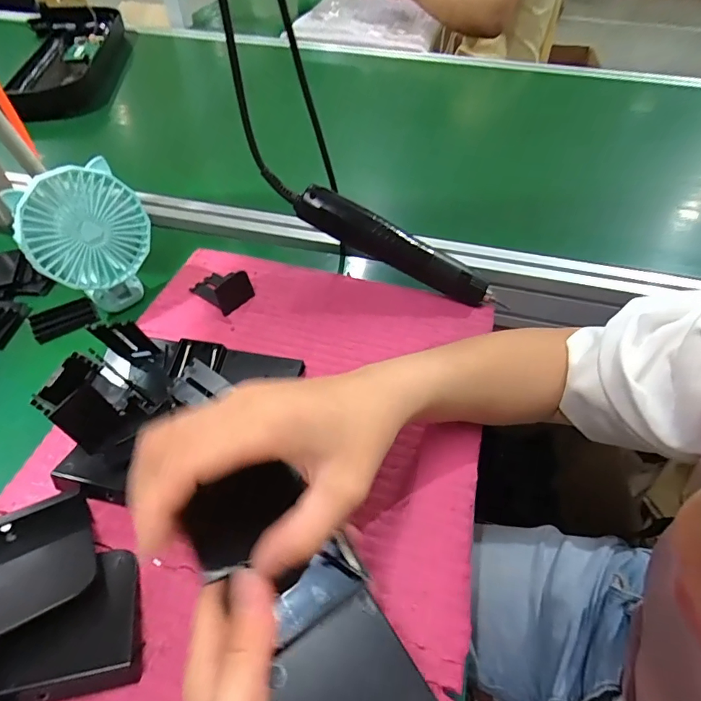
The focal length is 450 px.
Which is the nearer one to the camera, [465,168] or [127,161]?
[465,168]

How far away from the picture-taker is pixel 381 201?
1.332 metres

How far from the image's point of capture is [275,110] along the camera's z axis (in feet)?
3.850

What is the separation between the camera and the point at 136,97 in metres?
1.286

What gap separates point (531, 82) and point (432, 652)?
965 millimetres

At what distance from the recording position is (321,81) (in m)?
0.964

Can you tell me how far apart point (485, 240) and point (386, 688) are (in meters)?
1.337

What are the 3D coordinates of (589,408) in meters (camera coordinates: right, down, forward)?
(0.181, 0.044, 0.341)

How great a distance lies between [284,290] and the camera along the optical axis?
0.451 m

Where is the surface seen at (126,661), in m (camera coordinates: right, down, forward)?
(-0.118, 0.165, 0.238)

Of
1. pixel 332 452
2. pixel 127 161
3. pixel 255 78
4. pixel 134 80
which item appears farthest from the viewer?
pixel 127 161

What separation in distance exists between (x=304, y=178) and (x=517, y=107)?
2.276 ft

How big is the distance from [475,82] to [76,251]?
850mm

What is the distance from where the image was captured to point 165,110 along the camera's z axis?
51.16 inches

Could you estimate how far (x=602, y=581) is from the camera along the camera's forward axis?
0.452 meters

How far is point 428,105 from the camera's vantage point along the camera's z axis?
994 mm

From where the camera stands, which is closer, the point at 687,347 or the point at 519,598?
the point at 687,347

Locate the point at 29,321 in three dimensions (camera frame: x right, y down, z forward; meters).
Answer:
(-0.302, -0.027, 0.423)

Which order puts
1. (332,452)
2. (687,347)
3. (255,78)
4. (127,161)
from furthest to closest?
(127,161) → (255,78) → (687,347) → (332,452)

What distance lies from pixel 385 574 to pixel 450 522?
0.180 ft

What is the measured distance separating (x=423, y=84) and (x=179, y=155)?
0.868 m

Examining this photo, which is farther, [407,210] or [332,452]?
[407,210]

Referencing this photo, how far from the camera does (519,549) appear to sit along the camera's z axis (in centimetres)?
50.3
